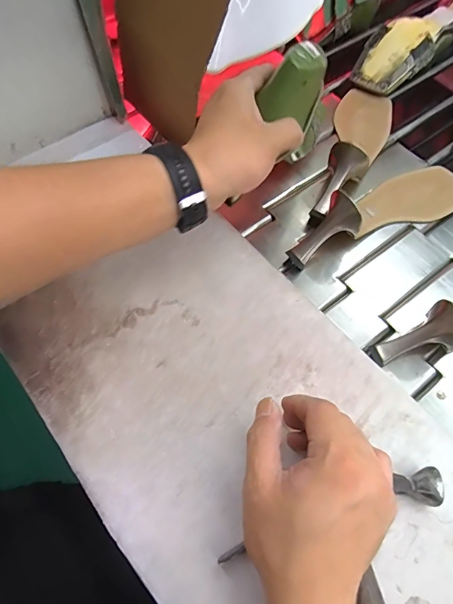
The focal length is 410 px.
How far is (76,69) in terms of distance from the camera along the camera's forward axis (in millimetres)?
435

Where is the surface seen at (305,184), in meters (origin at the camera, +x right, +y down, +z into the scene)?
(0.102, -0.150, 0.535)

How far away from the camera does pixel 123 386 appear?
34.7cm

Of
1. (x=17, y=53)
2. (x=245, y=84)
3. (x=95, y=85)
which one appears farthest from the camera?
(x=95, y=85)

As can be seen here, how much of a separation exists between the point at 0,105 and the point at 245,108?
9.78 inches

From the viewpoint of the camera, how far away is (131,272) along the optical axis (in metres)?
0.398

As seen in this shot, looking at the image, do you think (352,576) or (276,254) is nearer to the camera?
(352,576)

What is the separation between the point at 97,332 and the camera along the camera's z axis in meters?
0.369

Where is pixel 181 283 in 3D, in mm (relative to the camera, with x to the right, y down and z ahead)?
(-42, -17, 391)

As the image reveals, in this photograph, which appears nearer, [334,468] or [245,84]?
[334,468]

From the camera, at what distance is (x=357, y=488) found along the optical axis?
224mm

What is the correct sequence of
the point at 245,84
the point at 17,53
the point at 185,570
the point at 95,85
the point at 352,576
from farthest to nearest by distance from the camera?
the point at 95,85 > the point at 17,53 > the point at 245,84 > the point at 185,570 > the point at 352,576

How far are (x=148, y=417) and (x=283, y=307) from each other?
15.6 cm

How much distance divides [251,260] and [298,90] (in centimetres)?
15.2

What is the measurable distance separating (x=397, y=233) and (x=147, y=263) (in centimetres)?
30.4

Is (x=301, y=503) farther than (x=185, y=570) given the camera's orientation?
No

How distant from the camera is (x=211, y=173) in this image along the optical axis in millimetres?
323

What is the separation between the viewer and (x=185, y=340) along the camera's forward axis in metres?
0.367

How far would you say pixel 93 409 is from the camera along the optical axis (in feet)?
1.105

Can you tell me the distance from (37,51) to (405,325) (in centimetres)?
45.1

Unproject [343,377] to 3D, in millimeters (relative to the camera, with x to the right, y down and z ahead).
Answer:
(102, 66, 348)

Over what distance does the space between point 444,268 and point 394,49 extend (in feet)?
1.107

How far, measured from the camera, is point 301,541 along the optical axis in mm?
217
